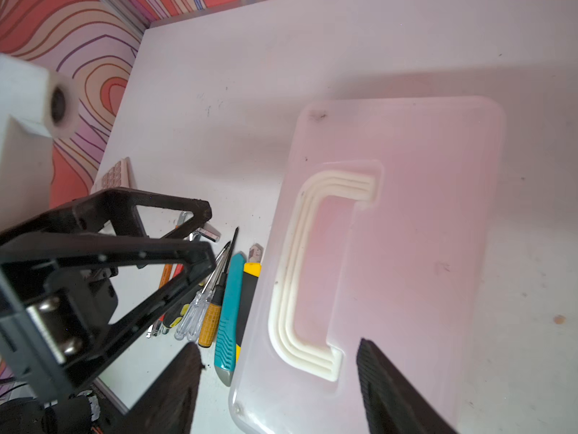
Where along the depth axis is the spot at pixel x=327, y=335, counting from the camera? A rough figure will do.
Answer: Estimated at 17 cm.
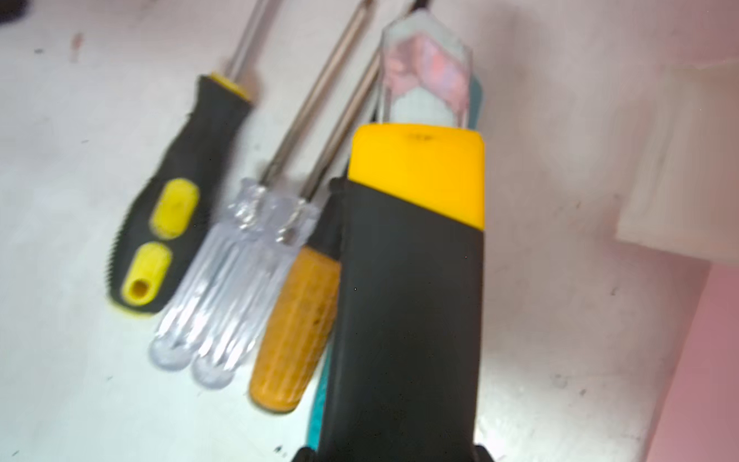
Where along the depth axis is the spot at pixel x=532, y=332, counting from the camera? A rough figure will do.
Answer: Estimated at 13 cm.
